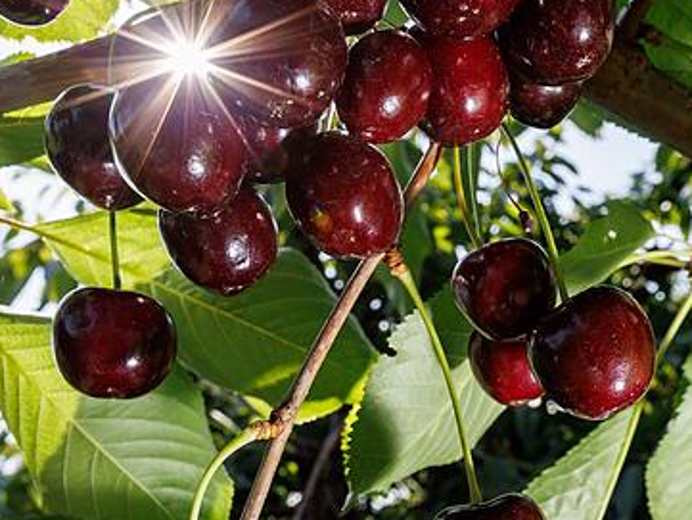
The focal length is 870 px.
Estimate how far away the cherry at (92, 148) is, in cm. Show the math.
Opposite edges: (73, 86), (110, 211)
Physical span ≈ 2.6 cm
Span in the image = √((110 − 73)² + (211 − 86)²) = 130 px
Distance from the camera = focal length × physical span ÷ span in the image = 870 × 2.6 ÷ 130 = 17.4 cm
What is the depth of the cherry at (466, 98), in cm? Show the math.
Opposite edges: (465, 39), (464, 146)
Physical span ≈ 2.0 cm
Span in the image = √((465 − 464)² + (146 − 39)²) = 107 px
Distance from the camera = focal length × physical span ÷ span in the image = 870 × 2.0 ÷ 107 = 16.3 cm
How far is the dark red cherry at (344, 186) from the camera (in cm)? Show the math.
Opposite edges: (339, 130), (339, 258)
Physical span ≈ 2.5 cm
Span in the image = 258 − 130 = 128 px
Distance from the camera = focal length × physical span ÷ span in the image = 870 × 2.5 ÷ 128 = 17.0 cm
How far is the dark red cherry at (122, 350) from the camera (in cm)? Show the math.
Opposite edges: (52, 343), (177, 343)
Physical span ≈ 2.8 cm
Span in the image = 177 − 52 = 125 px
Distance from the camera = focal length × physical span ÷ span in the image = 870 × 2.8 ÷ 125 = 19.5 cm
